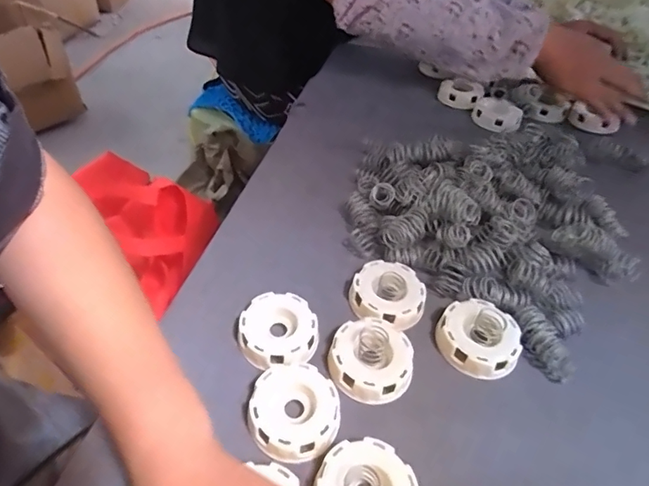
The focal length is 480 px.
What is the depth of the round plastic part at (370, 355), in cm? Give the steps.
Endpoints: (370, 317), (370, 404)
Real size ≈ 7.1 cm
Size in pixels = 404 - 317 = 87 px
Depth = focal length * real size / size in pixels = 480 * 7.1 / 87 = 39.2 cm
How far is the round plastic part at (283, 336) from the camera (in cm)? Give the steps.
Endpoints: (236, 330), (318, 330)
Real size ≈ 6.9 cm
Size in pixels = 318 - 236 = 82 px
Depth = focal length * real size / size in pixels = 480 * 6.9 / 82 = 40.4 cm
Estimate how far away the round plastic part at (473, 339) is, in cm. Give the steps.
Endpoints: (434, 337), (521, 337)
Real size ≈ 7.3 cm
Size in pixels = 521 - 434 = 87 px
Depth = focal length * real size / size in pixels = 480 * 7.3 / 87 = 40.3 cm
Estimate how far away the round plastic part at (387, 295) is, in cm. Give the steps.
Endpoints: (351, 280), (425, 304)
Real size ≈ 7.0 cm
Size in pixels = sqrt((425 - 351)^2 + (304 - 280)^2) = 78 px
Depth = focal length * real size / size in pixels = 480 * 7.0 / 78 = 43.1 cm
